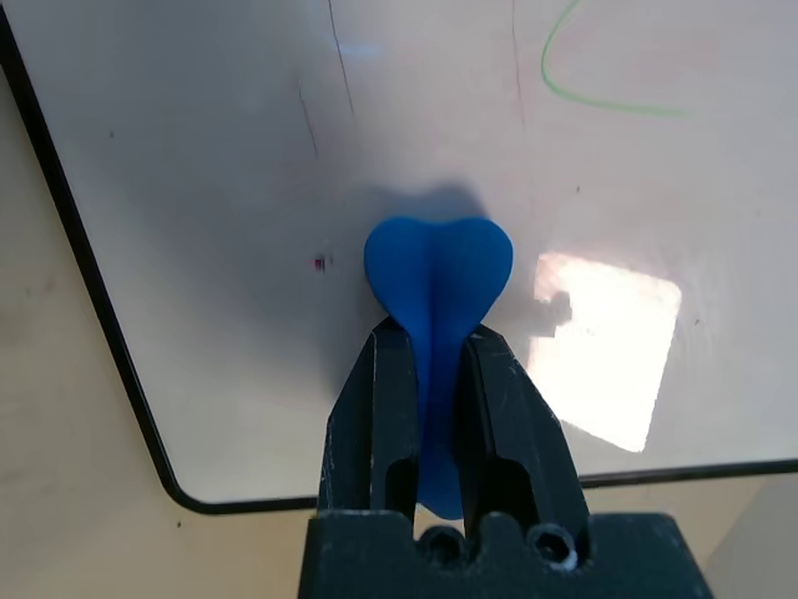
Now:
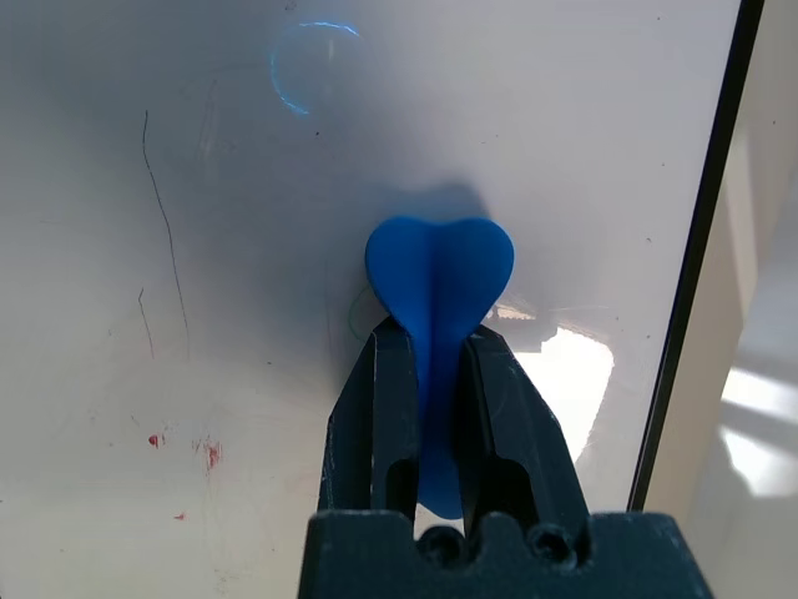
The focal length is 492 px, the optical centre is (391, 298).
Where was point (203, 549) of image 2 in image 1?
hidden
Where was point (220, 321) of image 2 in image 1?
[373, 111]
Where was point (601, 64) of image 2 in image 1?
out of view
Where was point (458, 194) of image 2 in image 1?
moved
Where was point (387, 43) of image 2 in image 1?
out of view
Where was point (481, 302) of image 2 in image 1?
on the gripper
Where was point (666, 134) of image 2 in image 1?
out of view
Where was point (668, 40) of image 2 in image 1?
out of view
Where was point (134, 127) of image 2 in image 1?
out of view
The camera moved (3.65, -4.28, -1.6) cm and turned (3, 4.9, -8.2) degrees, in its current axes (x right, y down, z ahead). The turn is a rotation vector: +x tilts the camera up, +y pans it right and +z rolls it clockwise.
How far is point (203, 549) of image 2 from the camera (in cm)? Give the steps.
Match in image 1: hidden, so can't triangulate
Depth by eye ≈ 14.7 cm
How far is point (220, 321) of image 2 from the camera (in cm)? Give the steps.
Match in image 1: (373, 111)
Lens distortion: small
Without the rotation = (373, 111) rotated by (-3, -4.9, 8.2) degrees = (356, 135)
Parallax in y = 135 - 321 = -186 px
Pixels from centre = 135 - 298 = -163 px
Depth = (focal length · move down - pixels from centre · move ahead) / parallax = (492 · (-4.28) - (-163) · (-1.6)) / (-186) = (-2105.76 - 260.8) / (-186) = -2366.56 / (-186) = 12.7 cm
